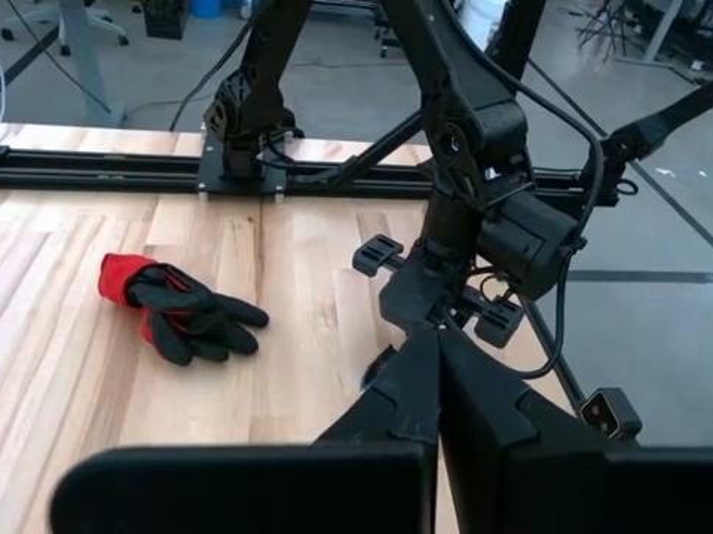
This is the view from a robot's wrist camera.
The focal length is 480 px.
sensor-to-point (678, 172) distance (meters) = 2.95
camera-to-point (664, 71) distance (meters) = 4.48
sensor-to-point (425, 417) distance (meters) = 0.07
measured distance point (51, 420) to point (315, 147) (meters) = 0.58
distance camera to point (315, 147) (meters) = 0.86
